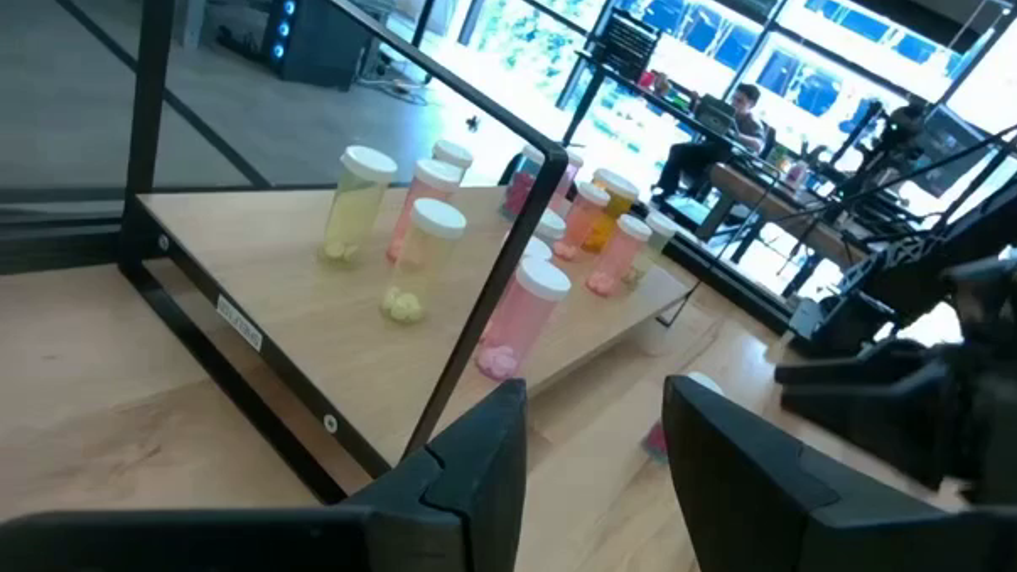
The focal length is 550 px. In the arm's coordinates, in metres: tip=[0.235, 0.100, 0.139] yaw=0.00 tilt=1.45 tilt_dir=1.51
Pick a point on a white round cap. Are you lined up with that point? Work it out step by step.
White round cap: at (545, 282)
Spot straight below the gripper: below the picture
Offset right in the picture ~ 0.011 m
Offset up in the picture ~ 0.149 m
Picture right, in the arm's axes = (cos(yaw), sin(yaw)) = (cos(0.00), sin(0.00)) = (1.000, 0.000)
Picture up, in the arm's axes = (-sin(yaw), cos(yaw)) = (0.000, 1.000)
Move = offset right * picture right + offset up * picture up = 0.011 * (1.000, 0.000) + 0.149 * (0.000, 1.000) = (0.011, 0.149) m
Goal = tip + move = (0.235, 0.100) + (0.011, 0.149) = (0.246, 0.249) m
Distance to move = sqrt(0.011**2 + 0.149**2) = 0.149 m
Lined up (within 0.02 m)? 0.149 >= 0.02, so no
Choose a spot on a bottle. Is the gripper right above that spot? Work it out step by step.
Bottle: at (368, 172)
Spot straight below the gripper: below the picture
Offset right in the picture ~ -0.090 m
Offset up in the picture ~ 0.193 m
Picture right, in the arm's axes = (cos(yaw), sin(yaw)) = (cos(0.00), sin(0.00)) = (1.000, 0.000)
Picture up, in the arm's axes = (-sin(yaw), cos(yaw)) = (0.000, 1.000)
Move = offset right * picture right + offset up * picture up = -0.090 * (1.000, 0.000) + 0.193 * (0.000, 1.000) = (-0.090, 0.193) m
Goal = tip + move = (0.235, 0.100) + (-0.090, 0.193) = (0.145, 0.293) m
Distance to move = sqrt((-0.090)**2 + 0.193**2) = 0.213 m
Lined up (within 0.02 m)? 0.213 >= 0.02, so no
